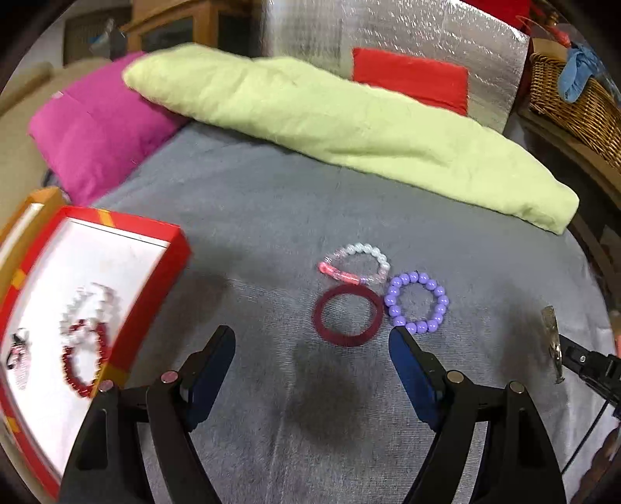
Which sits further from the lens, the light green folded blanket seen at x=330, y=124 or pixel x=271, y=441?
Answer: The light green folded blanket seen at x=330, y=124.
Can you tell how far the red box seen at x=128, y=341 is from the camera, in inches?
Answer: About 4.5 in.
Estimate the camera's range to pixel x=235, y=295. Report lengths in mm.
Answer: About 170 mm.
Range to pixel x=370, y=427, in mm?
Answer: About 115 mm.
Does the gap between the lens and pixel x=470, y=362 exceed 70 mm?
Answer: Yes.
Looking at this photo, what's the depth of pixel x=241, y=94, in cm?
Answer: About 25.1 cm.
